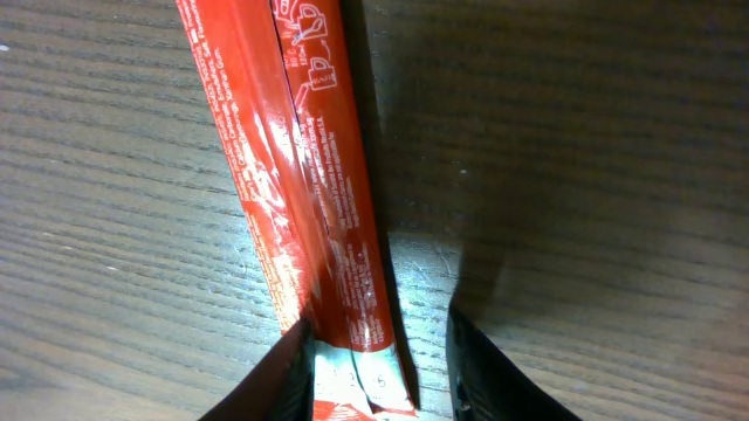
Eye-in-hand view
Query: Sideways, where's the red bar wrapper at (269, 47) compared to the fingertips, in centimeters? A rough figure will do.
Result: Approximately 2 centimeters left.
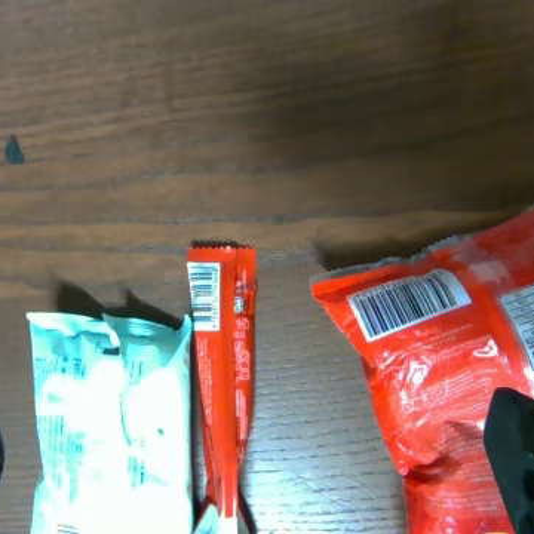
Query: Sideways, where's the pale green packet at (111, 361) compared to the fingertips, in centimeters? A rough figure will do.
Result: Approximately 5 centimeters left.
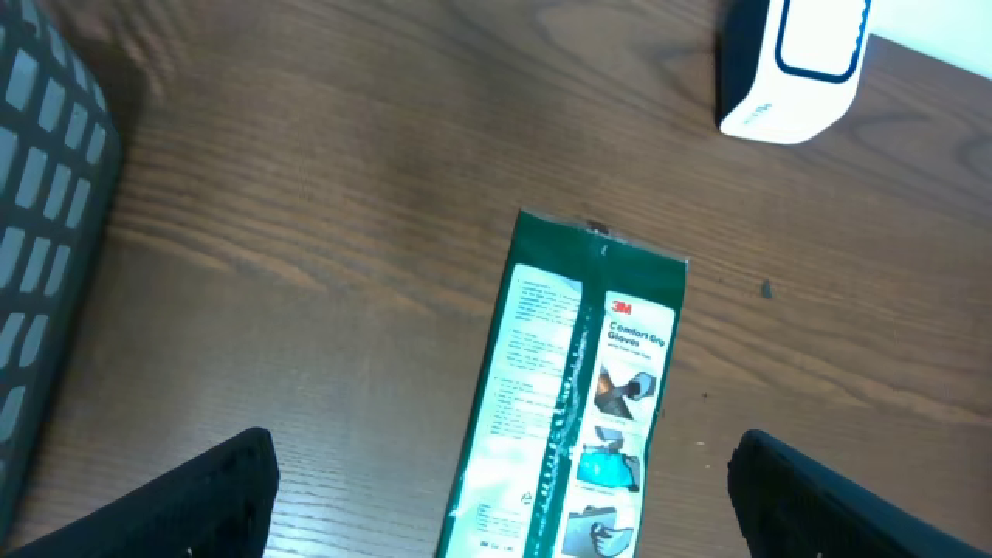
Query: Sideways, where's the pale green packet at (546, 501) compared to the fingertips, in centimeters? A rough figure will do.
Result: Approximately 3 centimeters right.
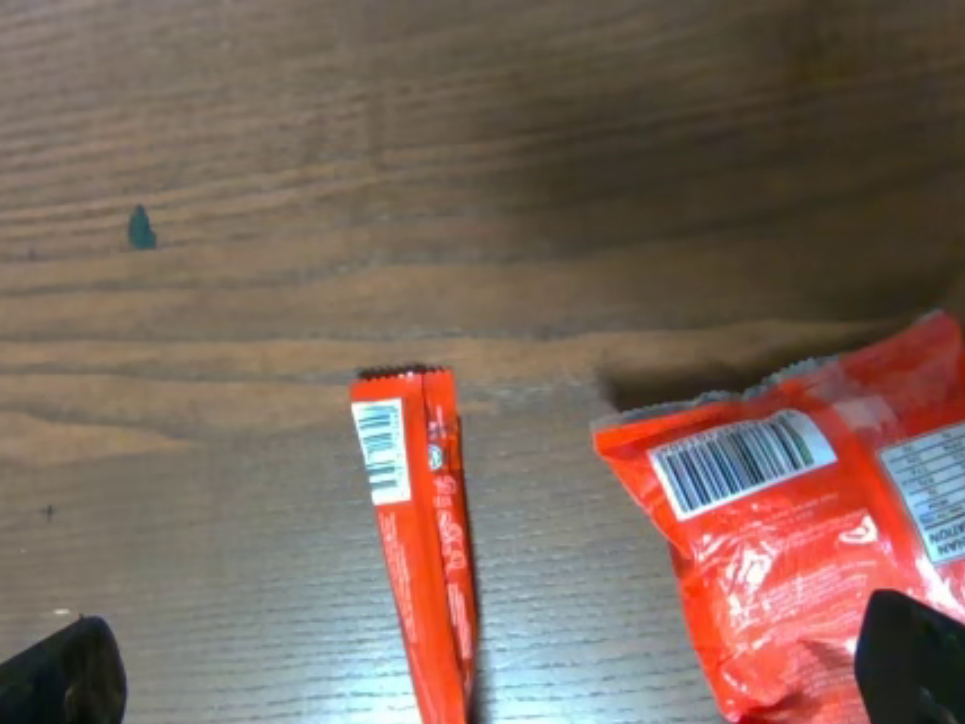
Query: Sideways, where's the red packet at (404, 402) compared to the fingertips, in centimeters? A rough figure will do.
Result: Approximately 2 centimeters left.
